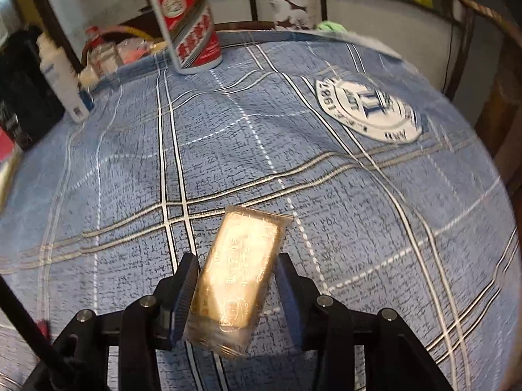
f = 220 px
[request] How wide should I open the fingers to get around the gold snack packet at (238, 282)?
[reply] 1.5 in, roughly.
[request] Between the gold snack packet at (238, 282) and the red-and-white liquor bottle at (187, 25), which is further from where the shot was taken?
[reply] I'd go with the red-and-white liquor bottle.
